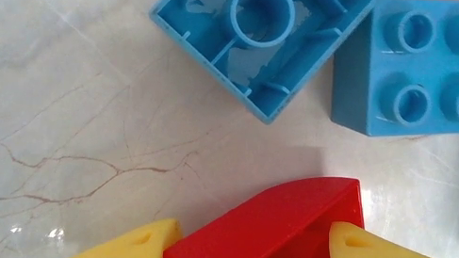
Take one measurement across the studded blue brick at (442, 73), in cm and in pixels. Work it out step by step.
True size ≈ 3.1 cm
Endpoints: (442, 1), (442, 133)
Size in pixels = 133 − 1 = 132 px
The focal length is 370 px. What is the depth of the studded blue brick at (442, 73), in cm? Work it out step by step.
Depth = focal length × true size / size in pixels = 370 × 3.1 / 132 = 8.7 cm
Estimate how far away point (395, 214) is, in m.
0.110
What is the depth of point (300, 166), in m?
0.102
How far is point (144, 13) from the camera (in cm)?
8.8
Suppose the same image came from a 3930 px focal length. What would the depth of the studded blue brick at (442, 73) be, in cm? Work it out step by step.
Depth = focal length × true size / size in pixels = 3930 × 3.1 / 132 = 92.3 cm
